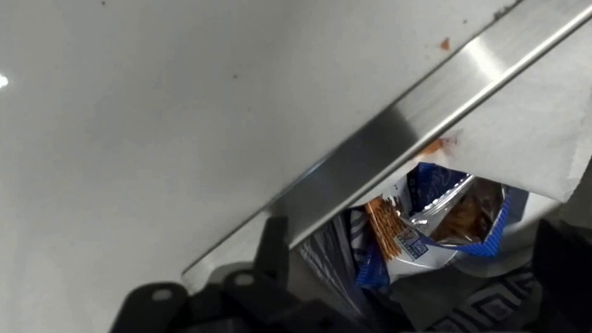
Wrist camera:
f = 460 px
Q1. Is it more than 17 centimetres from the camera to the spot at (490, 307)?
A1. Yes.

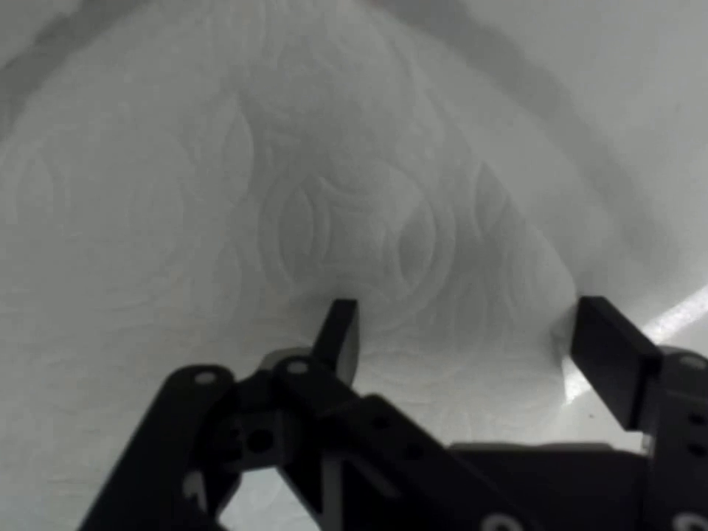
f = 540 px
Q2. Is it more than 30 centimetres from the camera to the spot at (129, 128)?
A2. No.

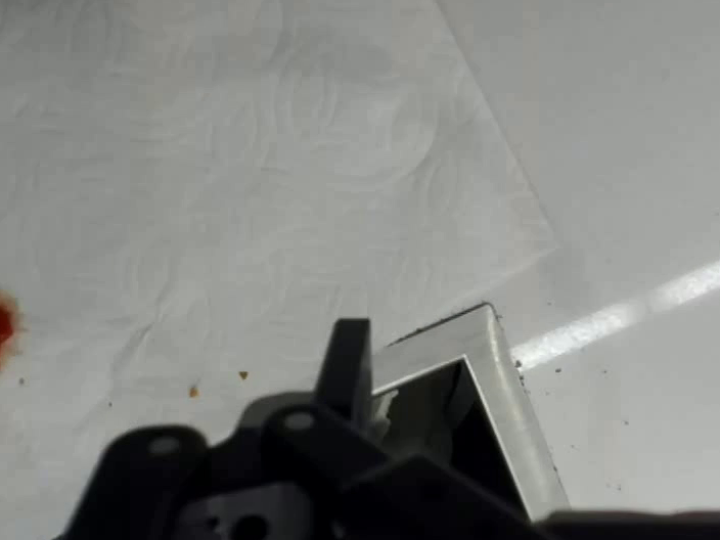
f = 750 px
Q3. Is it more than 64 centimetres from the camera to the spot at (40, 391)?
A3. No.

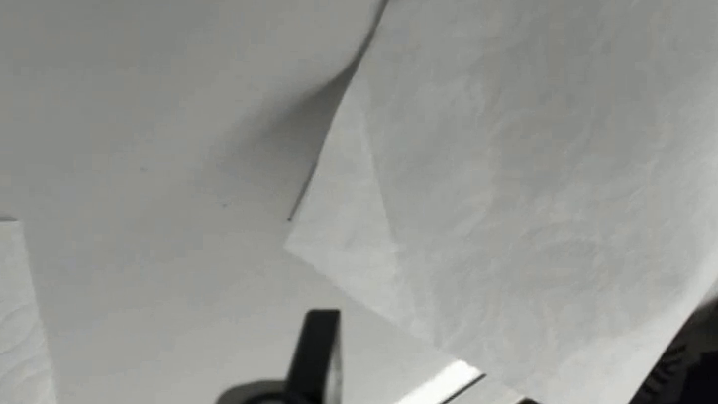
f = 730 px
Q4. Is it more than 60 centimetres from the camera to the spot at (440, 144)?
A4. No.

